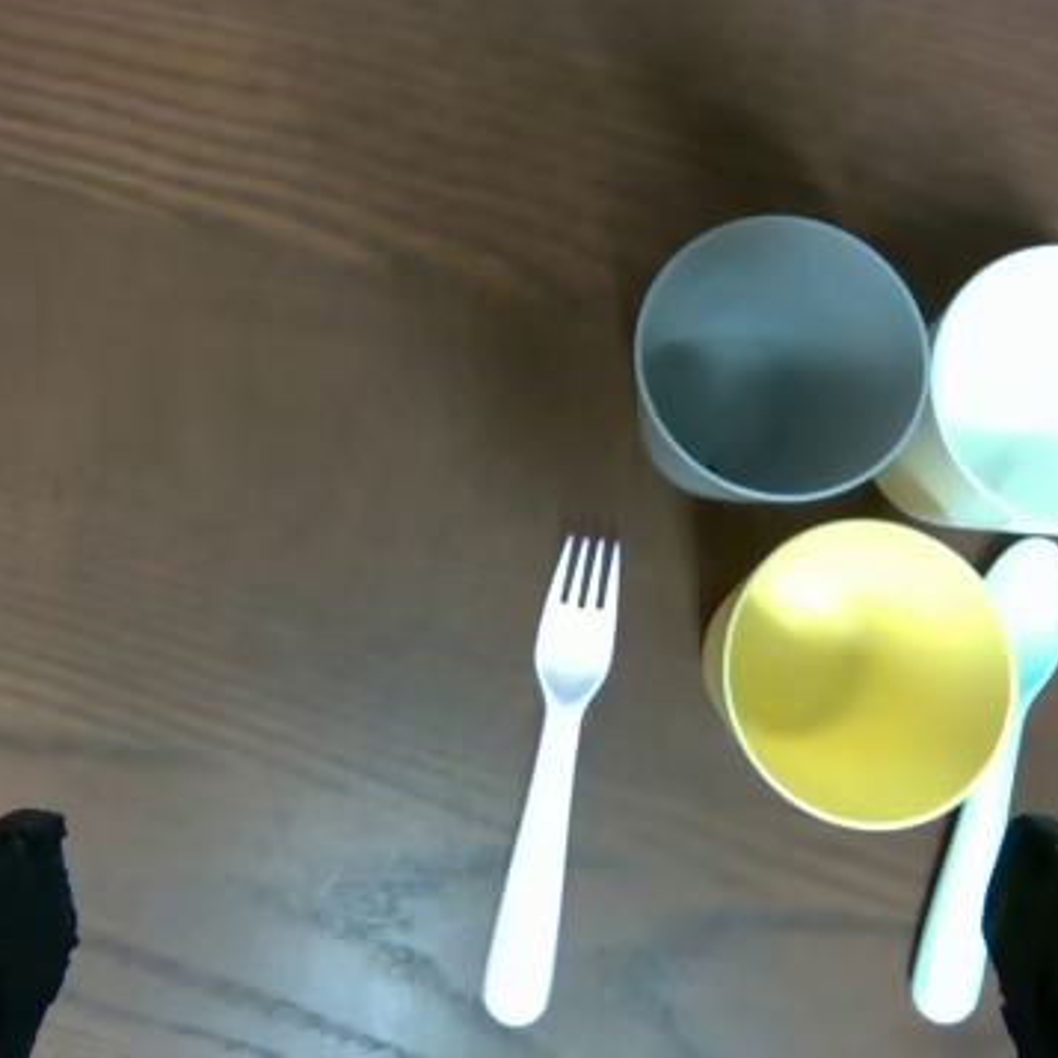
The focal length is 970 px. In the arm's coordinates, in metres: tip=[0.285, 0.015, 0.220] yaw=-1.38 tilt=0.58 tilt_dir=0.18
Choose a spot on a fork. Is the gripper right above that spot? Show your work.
Fork: pixel (579, 611)
Spot straight below the gripper: (510, 708)
Error right in the picture ≈ 0.023 m
Error up in the picture ≈ 0.032 m
Picture right, in the arm's axes = (cos(yaw), sin(yaw)) = (cos(-1.38), sin(-1.38)) = (0.190, -0.982)
Picture up, in the arm's axes = (-sin(yaw), cos(yaw)) = (0.982, 0.190)
Move = error right × picture right + error up × picture up = 0.023 × (0.190, -0.982) + 0.032 × (0.982, 0.190) = (0.036, -0.017) m
New position = tip + move = (0.285, 0.015) + (0.036, -0.017) = (0.321, -0.002) m
Distance to move = √(0.036² + (-0.017)²) = 0.040 m
Lined up (within 0.02 m)? 0.040 ≥ 0.02, so no
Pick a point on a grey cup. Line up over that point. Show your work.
Grey cup: pixel (783, 357)
Spot straight below the gripper: (510, 708)
Error right in the picture ≈ 0.090 m
Error up in the picture ≈ 0.116 m
Picture right, in the arm's axes = (cos(yaw), sin(yaw)) = (cos(-1.38), sin(-1.38)) = (0.190, -0.982)
Picture up, in the arm's axes = (-sin(yaw), cos(yaw)) = (0.982, 0.190)
Move = error right × picture right + error up × picture up = 0.090 × (0.190, -0.982) + 0.116 × (0.982, 0.190) = (0.131, -0.066) m
New position = tip + move = (0.285, 0.015) + (0.131, -0.066) = (0.416, -0.051) m
Distance to move = √(0.131² + (-0.066)²) = 0.147 m
Lined up already (within 0.02 m)? 0.147 ≥ 0.02, so no
